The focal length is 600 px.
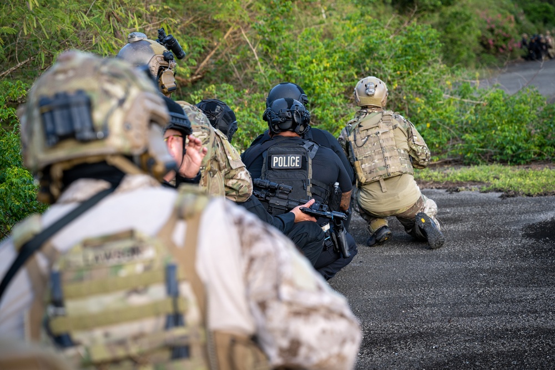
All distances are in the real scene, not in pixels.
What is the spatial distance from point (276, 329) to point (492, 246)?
16.3ft

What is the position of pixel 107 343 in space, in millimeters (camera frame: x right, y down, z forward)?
(-395, 370, 1404)

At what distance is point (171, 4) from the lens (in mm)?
10766

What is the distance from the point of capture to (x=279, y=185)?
4.76 meters

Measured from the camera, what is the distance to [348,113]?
35.6 feet

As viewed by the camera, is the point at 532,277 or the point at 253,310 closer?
the point at 253,310

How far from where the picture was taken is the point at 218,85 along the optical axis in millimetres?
12000

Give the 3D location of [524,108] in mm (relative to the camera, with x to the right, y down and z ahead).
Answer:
(4164, -1293, 10180)

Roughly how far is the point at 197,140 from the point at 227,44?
9.85m

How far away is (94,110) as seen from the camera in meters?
1.51

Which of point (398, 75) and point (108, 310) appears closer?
point (108, 310)

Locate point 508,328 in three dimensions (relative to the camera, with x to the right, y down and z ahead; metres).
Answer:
(1.54, 0.96, 4.04)

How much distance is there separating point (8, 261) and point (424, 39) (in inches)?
416

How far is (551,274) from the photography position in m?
5.01

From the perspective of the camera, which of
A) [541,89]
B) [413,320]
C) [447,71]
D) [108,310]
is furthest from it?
[541,89]

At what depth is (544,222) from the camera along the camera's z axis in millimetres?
6605

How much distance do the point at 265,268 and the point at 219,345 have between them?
0.71 feet

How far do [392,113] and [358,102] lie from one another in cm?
40

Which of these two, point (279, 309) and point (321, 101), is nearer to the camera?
point (279, 309)

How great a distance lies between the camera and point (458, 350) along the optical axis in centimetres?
378

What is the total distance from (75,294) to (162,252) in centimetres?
22

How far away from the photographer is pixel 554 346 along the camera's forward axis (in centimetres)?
371

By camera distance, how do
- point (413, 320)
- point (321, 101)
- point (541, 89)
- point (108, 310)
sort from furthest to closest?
point (541, 89), point (321, 101), point (413, 320), point (108, 310)
